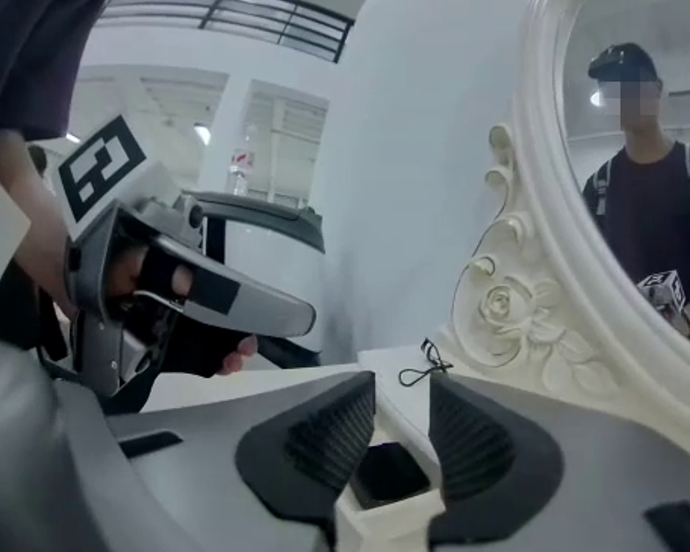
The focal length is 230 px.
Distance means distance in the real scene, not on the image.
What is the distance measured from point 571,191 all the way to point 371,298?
546 millimetres

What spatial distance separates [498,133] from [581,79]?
13.9cm

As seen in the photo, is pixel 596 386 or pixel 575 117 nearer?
pixel 596 386

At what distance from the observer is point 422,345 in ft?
0.920

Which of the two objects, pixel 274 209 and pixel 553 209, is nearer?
pixel 553 209

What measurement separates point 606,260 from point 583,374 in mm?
109

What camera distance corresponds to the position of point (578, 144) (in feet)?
0.478

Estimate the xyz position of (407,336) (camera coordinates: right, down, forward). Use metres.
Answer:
(0.129, 0.130, 0.465)

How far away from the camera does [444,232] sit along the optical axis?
1.245 feet

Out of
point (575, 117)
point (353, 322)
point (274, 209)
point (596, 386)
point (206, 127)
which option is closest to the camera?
point (596, 386)

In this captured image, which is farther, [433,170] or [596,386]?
[433,170]

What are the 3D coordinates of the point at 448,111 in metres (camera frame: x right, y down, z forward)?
(0.195, -0.338, 0.366)

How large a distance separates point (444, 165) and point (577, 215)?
297 mm

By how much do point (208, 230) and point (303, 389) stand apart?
0.491 metres

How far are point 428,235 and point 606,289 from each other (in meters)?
0.327

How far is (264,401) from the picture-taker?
77 mm

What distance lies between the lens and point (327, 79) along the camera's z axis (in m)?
1.867

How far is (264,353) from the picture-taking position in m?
0.636

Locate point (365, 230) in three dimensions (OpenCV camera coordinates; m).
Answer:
(0.063, -0.145, 0.725)

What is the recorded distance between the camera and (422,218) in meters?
0.443

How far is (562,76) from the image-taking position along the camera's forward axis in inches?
5.66

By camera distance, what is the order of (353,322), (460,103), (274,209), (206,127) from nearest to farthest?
(460,103), (274,209), (353,322), (206,127)

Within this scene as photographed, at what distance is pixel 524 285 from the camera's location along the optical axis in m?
0.190
